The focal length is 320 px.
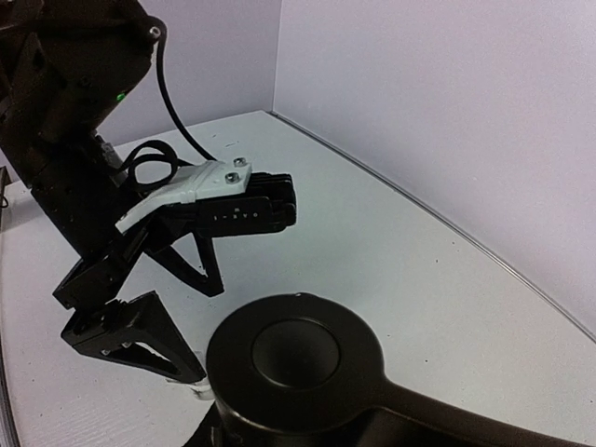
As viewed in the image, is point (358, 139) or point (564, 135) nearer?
point (564, 135)

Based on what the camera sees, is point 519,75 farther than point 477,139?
No

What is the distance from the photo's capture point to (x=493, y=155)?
1.531 feet

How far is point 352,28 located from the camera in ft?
1.946

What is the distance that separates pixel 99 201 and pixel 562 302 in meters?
0.665

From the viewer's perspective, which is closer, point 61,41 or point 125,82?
point 61,41

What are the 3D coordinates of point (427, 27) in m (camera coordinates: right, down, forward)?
(0.245, -0.353, 0.466)

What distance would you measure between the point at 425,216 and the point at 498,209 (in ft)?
0.459

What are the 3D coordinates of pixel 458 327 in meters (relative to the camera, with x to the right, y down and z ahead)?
(0.224, 0.138, 0.374)

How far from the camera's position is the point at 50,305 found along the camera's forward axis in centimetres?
33.2

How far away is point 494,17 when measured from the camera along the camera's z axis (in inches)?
14.35

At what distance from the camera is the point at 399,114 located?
0.592 m

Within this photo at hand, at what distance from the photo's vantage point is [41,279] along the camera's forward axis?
35.9 centimetres

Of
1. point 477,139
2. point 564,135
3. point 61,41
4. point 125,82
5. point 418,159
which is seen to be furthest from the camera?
point 418,159

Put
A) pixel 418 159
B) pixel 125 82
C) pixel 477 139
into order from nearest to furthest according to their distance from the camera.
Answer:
pixel 125 82
pixel 477 139
pixel 418 159

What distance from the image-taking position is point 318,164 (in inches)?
26.05

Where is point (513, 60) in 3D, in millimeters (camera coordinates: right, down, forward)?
(348, -255, 374)

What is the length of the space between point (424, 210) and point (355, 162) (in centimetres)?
22.5

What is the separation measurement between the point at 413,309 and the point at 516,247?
266 mm

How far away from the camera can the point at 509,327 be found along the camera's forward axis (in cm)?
37.4

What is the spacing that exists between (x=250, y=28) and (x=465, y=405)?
0.890 m

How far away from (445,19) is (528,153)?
0.877ft

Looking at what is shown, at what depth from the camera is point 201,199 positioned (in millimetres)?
154
